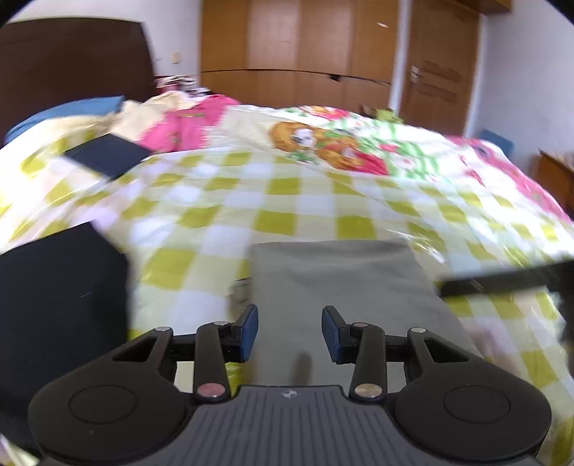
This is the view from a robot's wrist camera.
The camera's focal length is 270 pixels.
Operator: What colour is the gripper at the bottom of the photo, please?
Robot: Black.
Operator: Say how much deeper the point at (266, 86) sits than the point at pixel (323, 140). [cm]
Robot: 125.5
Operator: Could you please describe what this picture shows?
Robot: A black gripper is in front of a bed with a checked cover, a folded grey cloth item lying on it and colourful patterned bedding further back, with wooden doors in the background.
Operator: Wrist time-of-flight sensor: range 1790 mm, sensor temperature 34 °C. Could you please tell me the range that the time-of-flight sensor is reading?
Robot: The time-of-flight sensor reads a range of 1790 mm.
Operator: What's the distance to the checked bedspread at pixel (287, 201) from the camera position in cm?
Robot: 41.5
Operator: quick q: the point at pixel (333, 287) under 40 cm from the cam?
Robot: Yep
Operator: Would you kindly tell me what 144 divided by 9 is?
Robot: 16.
